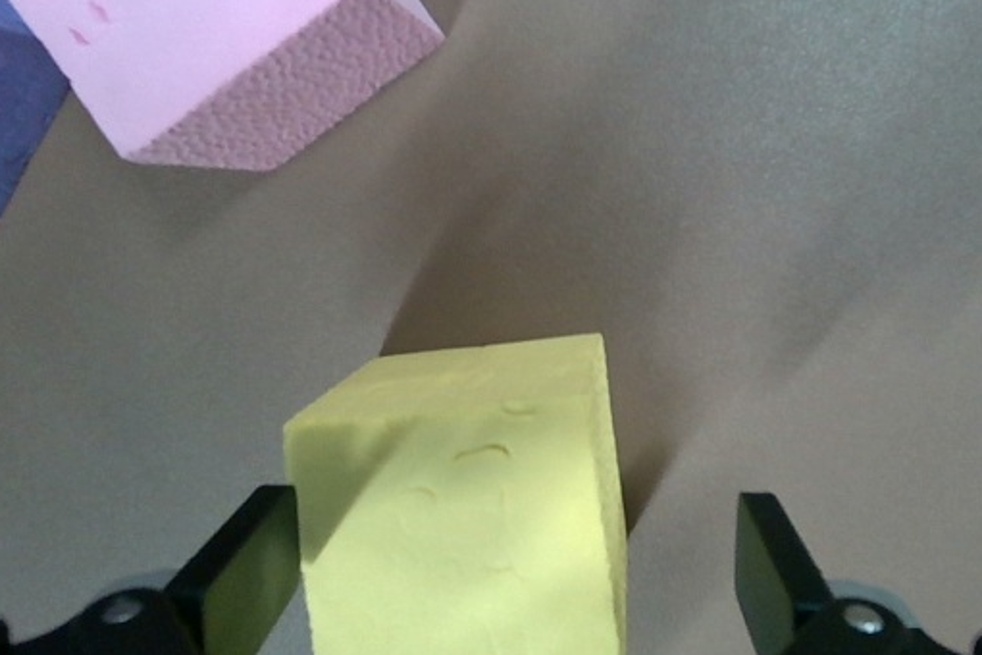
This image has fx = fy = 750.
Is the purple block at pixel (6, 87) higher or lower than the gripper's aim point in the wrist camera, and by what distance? 10.1 cm up
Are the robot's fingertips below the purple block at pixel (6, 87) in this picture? yes
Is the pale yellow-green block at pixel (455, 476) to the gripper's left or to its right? left
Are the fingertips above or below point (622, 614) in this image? above
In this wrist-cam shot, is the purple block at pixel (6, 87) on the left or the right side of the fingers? left
